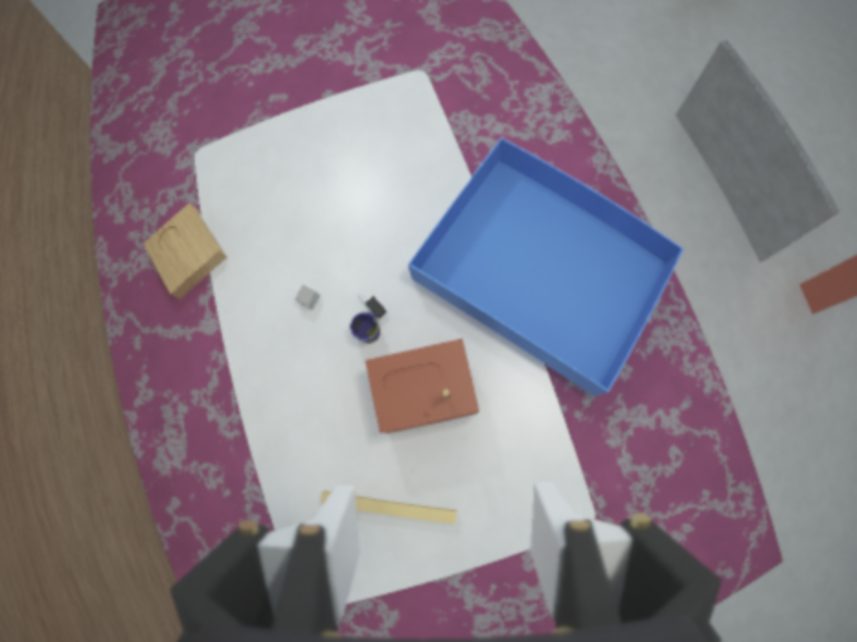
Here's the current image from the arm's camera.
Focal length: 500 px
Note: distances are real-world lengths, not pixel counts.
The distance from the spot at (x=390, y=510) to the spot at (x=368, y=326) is 21.5 cm.
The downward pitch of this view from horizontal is 76 degrees.
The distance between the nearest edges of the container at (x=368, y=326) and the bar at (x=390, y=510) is 17.8 cm.
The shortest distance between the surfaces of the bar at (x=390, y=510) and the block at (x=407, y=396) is 7.8 cm.
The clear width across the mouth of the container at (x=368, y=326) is 2.9 cm.
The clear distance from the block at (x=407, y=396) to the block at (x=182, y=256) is 25.5 cm.
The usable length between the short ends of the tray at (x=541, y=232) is 25.6 cm.
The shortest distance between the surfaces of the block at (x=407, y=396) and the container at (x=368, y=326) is 2.8 cm.
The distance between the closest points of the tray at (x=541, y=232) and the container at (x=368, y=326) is 6.5 cm.
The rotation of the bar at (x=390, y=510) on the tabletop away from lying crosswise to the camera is 7 degrees.
